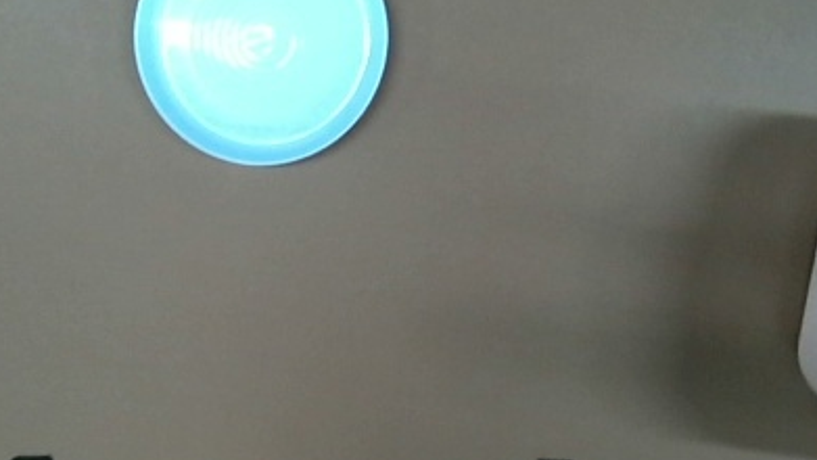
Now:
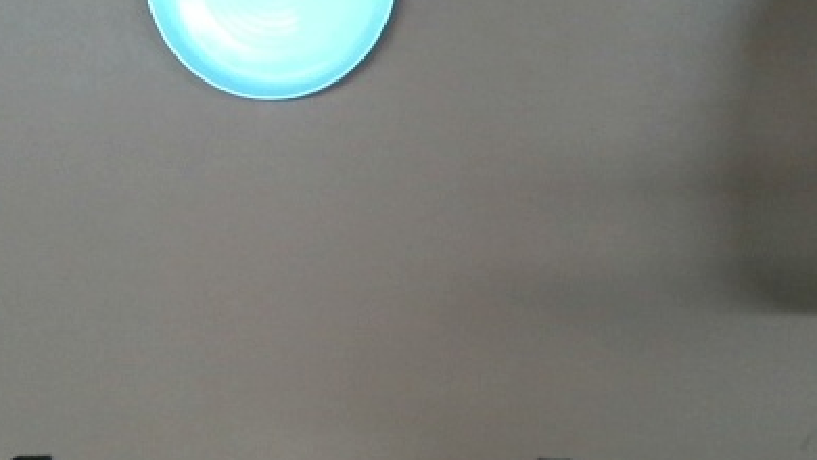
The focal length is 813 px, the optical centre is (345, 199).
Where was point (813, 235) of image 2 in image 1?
[753, 372]
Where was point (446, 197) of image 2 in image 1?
[402, 283]
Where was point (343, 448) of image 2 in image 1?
out of view
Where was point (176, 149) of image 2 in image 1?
[141, 196]
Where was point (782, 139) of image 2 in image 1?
[735, 275]
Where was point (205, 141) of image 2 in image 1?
[171, 192]
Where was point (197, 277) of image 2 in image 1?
[143, 325]
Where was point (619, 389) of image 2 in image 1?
out of view
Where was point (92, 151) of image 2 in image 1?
[57, 185]
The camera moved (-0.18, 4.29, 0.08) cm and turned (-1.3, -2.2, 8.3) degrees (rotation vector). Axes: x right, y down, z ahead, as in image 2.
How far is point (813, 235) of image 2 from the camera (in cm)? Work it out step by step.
Same point in image 1: (753, 372)
Lens distortion: small
Without the rotation = (753, 372) rotated by (1.3, 2.2, -8.3) degrees = (811, 292)
Disparity in y = 292 - 235 = 57 px
Pixels from centre = 292 - 199 = 93 px
Depth = (focal length * move down - pixels from centre * move ahead) / disparity = (813 * 4.29 - 93 * 0.08) / 57 = (3487.77 - 7.44) / 57 = 3480.33 / 57 = 61.1 cm
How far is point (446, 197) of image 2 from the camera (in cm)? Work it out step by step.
Same point in image 1: (402, 283)
Lens distortion: small
Without the rotation = (402, 283) rotated by (1.3, 2.2, -8.3) degrees = (443, 253)
Disparity in y = 253 - 197 = 56 px
Pixels from centre = 253 - 199 = 54 px
Depth = (focal length * move down - pixels from centre * move ahead) / disparity = (813 * 4.29 - 54 * 0.08) / 56 = (3487.77 - 4.32) / 56 = 3483.45 / 56 = 62.2 cm
